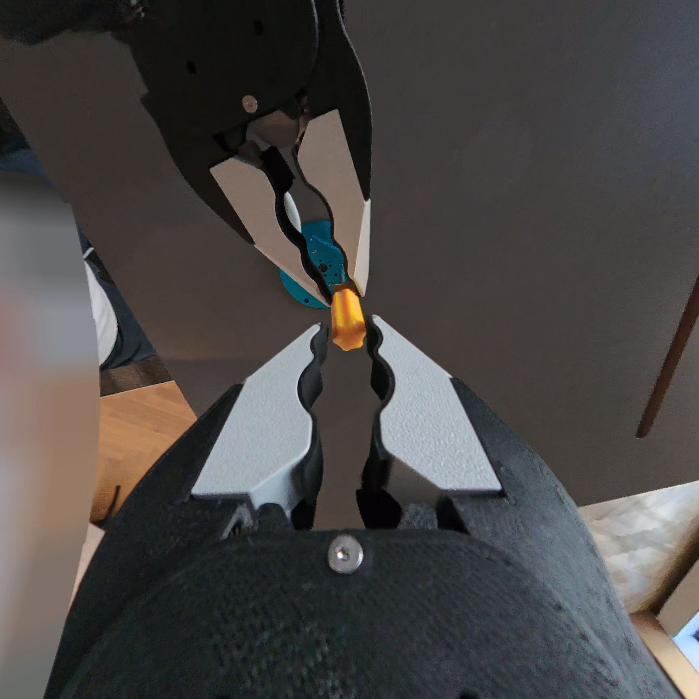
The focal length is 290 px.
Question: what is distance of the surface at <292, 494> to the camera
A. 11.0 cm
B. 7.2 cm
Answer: B

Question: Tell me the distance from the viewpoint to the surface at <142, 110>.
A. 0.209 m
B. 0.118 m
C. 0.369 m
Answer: A

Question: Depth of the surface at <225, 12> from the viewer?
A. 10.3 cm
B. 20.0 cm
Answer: A

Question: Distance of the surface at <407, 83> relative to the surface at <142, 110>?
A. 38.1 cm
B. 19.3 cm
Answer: B

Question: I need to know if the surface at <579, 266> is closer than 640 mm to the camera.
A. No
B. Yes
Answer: B

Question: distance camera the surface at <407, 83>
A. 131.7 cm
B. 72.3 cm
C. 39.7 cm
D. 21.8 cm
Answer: D

